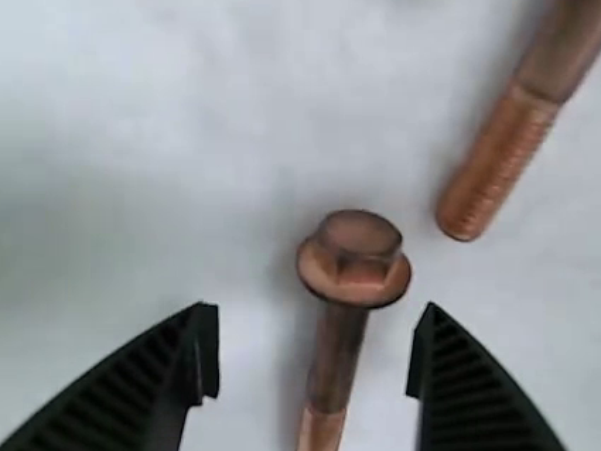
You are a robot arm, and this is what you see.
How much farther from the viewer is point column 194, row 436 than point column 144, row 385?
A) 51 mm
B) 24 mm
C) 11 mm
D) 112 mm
A
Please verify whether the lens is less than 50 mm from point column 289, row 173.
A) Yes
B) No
B
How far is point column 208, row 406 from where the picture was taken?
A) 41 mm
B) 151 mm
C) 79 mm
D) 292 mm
B
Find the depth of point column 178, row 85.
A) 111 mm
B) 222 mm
A
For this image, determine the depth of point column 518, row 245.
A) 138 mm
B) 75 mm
A
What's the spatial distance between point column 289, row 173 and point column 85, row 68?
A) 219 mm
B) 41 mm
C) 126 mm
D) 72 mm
B
